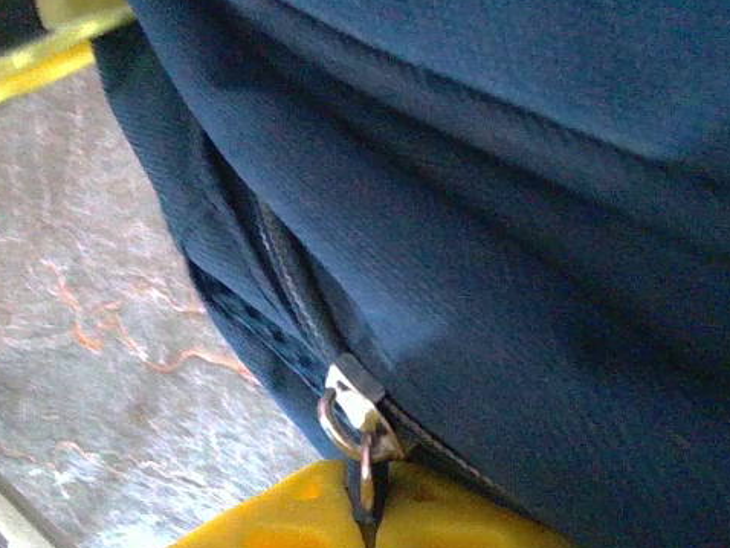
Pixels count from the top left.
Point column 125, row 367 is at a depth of 187 mm.
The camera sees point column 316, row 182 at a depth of 83 mm.
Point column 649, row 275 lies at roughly 71 mm from the camera.
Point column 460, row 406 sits 72 mm from the camera.
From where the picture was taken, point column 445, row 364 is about 72 mm away.
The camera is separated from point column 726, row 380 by 69 mm.
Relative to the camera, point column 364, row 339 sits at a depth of 84 mm.
